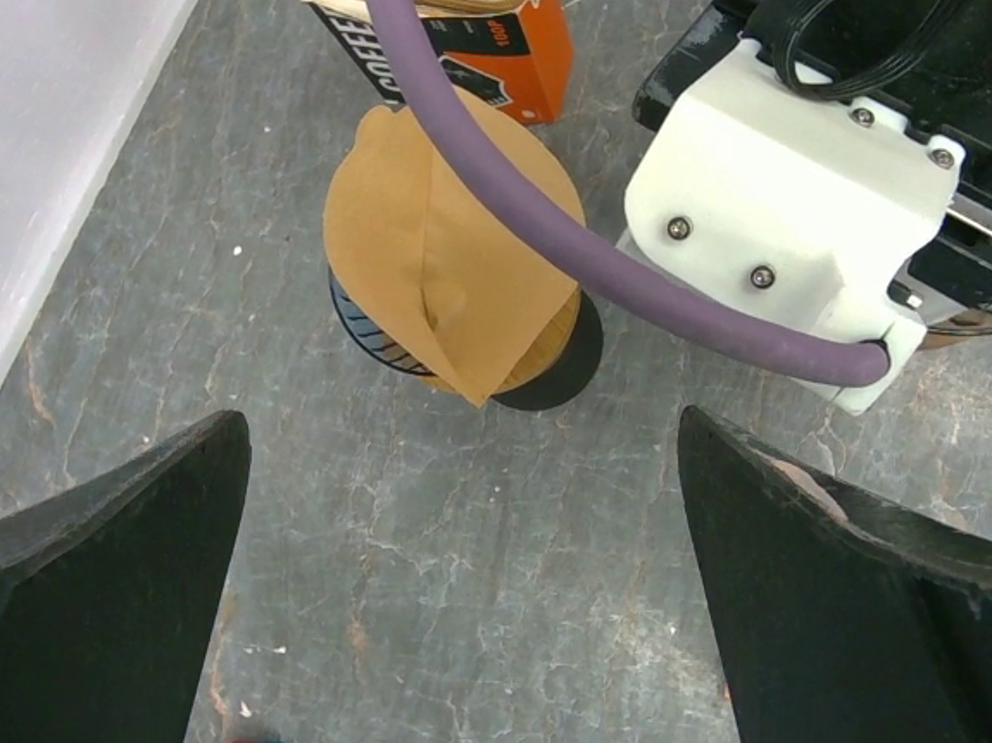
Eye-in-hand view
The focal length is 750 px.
Q1. How far apart sideways are the gripper tips and the brown paper filter located at (454, 287), and in what direction? Answer in cm. Just the number. Count right as positive.
A1. -0.3

Q2. Project the fingertip-to-brown paper filter located at (454, 287) vector onto the approach axis: how long is it? Answer in cm. Just the number.
A2. 14.5

